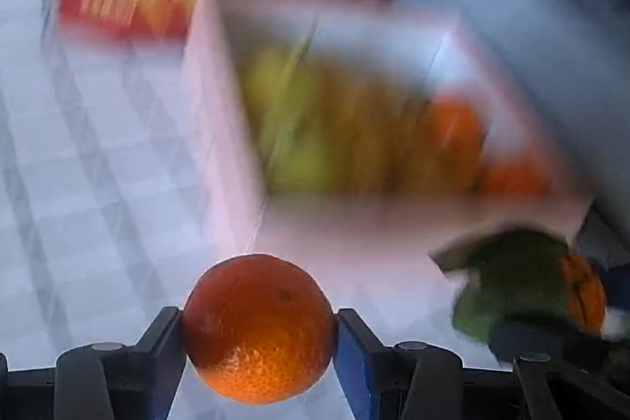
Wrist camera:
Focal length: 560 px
> Compare the depth of the small orange fruit at column 259, row 325 and the pink box; which is closer to the camera?
small orange fruit
> how wide would u say the small orange fruit at column 259, row 325 is
Report lengths in cm. Number only.
3.7
